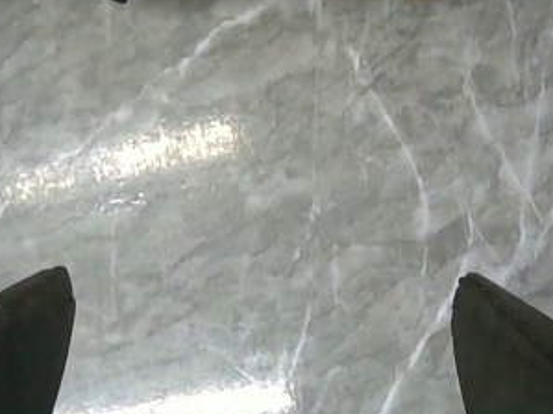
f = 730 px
**Question:** How far does point (487, 398) lie from the point of view of this shot?
(A) 12.2 cm
(B) 19.2 cm
(C) 30.2 cm
**Answer:** A

**Question:** Which has more distance from the camera: point (503, 309) or point (211, 100)?
(A) point (503, 309)
(B) point (211, 100)
**Answer:** B

**Question:** How far is point (98, 106) from me, looking through this camera?
(A) 12.5 cm
(B) 32.8 cm
(C) 20.3 cm
(D) 53.1 cm
**Answer:** B

**Question:** Camera distance of point (58, 193)?
(A) 12.7 cm
(B) 7.9 cm
(C) 33.6 cm
(D) 20.7 cm
**Answer:** C

